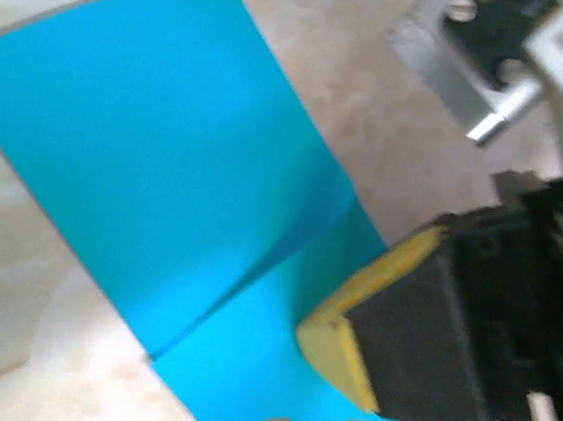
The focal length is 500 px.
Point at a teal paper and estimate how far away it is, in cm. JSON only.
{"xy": [142, 108], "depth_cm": 16.6}
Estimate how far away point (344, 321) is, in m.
0.148
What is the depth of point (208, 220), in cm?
17.3
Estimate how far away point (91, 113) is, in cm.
15.9
